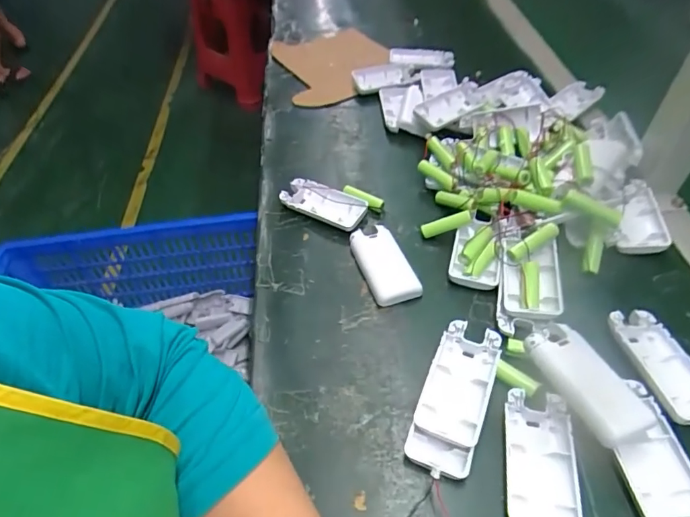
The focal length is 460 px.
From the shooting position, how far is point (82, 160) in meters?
1.757

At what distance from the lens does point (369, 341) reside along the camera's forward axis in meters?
0.408

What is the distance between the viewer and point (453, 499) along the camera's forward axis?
1.083 feet

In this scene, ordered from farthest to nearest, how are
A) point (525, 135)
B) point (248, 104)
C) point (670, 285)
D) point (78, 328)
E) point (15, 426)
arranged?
point (248, 104), point (525, 135), point (670, 285), point (78, 328), point (15, 426)

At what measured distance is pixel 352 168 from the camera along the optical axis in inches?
21.79

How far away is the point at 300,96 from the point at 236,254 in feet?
1.615

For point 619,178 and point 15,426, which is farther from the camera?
point 619,178

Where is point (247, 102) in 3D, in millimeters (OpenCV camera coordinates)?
(-409, -653, 1908)

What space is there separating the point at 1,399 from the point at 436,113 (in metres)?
0.500

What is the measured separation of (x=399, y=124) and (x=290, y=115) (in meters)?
0.167

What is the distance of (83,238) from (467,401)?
92.9 centimetres

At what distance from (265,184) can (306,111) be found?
15.5 cm

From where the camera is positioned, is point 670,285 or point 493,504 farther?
point 670,285

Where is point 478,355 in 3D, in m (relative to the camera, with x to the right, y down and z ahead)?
(0.104, 0.076, 0.374)

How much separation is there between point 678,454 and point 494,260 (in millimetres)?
192

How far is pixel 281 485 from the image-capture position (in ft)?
0.922

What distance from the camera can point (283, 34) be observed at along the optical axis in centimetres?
89.2

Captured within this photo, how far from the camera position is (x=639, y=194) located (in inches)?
18.86

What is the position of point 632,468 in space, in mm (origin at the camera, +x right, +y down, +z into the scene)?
(191, 140, 324)

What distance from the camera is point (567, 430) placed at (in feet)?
1.127

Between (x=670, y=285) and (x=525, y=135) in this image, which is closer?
(x=670, y=285)

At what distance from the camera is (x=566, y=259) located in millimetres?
452

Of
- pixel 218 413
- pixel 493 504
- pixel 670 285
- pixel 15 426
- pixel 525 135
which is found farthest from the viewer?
pixel 525 135
